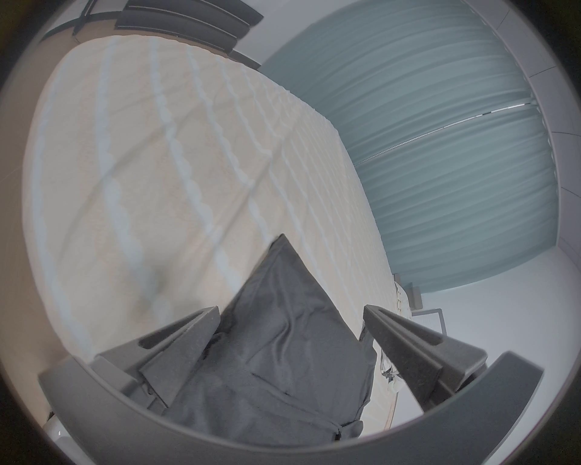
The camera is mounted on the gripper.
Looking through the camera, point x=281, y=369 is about 16.2 cm away.
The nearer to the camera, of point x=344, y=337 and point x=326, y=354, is point x=326, y=354.
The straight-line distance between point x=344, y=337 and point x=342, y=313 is 5.7 cm.
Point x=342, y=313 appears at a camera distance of 34.1 cm.
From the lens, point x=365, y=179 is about 133.9 cm away.
